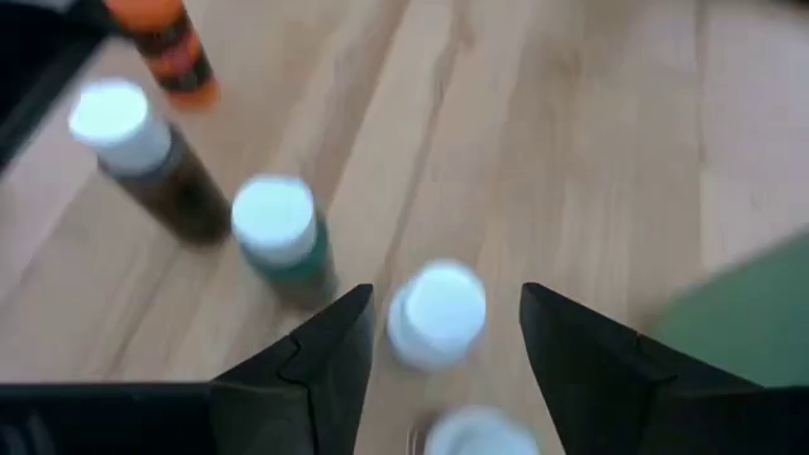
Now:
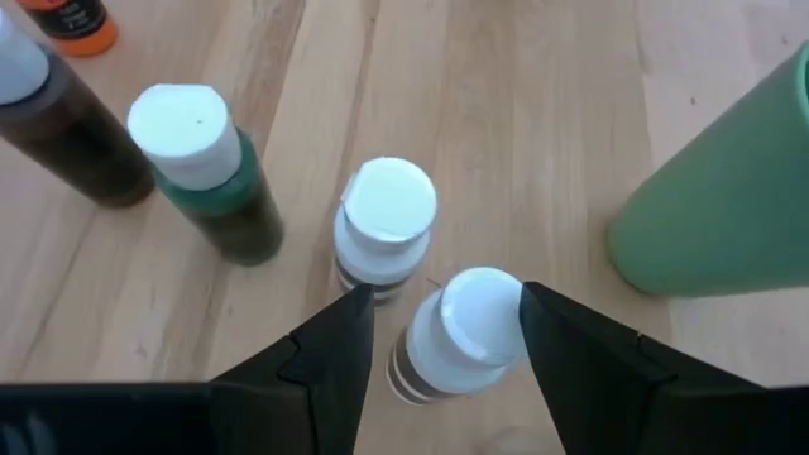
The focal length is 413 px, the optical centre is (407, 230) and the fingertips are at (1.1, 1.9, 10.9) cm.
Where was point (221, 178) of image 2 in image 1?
[298, 259]
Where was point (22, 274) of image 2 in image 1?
[110, 301]
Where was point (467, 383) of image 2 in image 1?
out of view
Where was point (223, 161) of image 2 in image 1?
[302, 245]
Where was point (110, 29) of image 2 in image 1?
[213, 88]
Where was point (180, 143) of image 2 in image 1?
[272, 231]
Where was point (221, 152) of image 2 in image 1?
[303, 239]
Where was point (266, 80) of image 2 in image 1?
[337, 144]
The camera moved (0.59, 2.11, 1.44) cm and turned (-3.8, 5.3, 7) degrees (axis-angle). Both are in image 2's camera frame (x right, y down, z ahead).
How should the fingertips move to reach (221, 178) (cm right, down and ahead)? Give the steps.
Same point in image 1: (298, 259)
Lens distortion: small
Without the rotation = (298, 259) rotated by (3.8, -5.3, -7) degrees = (259, 248)
Shift in y = 248 - 178 = 70 px
Pixels from centre = 248 - 230 = 18 px
Depth = (focal length · move down - pixels from centre · move ahead) / shift = (413 · 2.11 - 18 · 1.44) / 70 = (871.43 - 25.92) / 70 = 845.51 / 70 = 12.1 cm
Right of the camera = (x - centre x) · depth / focal length = (221 - 407) · 12.1 / 413 = -5.4 cm
Down from the camera = (y - centre y) · depth / focal length = (178 - 230) · 12.1 / 413 = -1.5 cm
Offset = (right, down, depth) - fingertips = (-5.4, -1.5, 12.1) - (1.1, 1.9, 10.9) = (-6.5, -3.4, 1.2) cm
Between the fingers? no
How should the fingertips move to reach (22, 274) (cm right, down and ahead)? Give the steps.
Same point in image 1: (110, 301)
Lens distortion: small
Without the rotation = (110, 301) rotated by (3.8, -5.3, -7) degrees = (62, 317)
Shift in y = 317 - 274 = 43 px
Pixels from centre = 317 - 230 = 87 px
Depth = (focal length · move down - pixels from centre · move ahead) / shift = (413 · 2.11 - 87 · 1.44) / 43 = (871.43 - 125.28) / 43 = 746.15 / 43 = 17.4 cm
Right of the camera ≈ -16.4 cm
Down from the camera ≈ 1.9 cm
Offset = (right, down, depth) - fingertips = (-16.4, 1.9, 17.4) - (1.1, 1.9, 10.9) = (-17.5, 0.0, 6.5) cm
Between the fingers? no
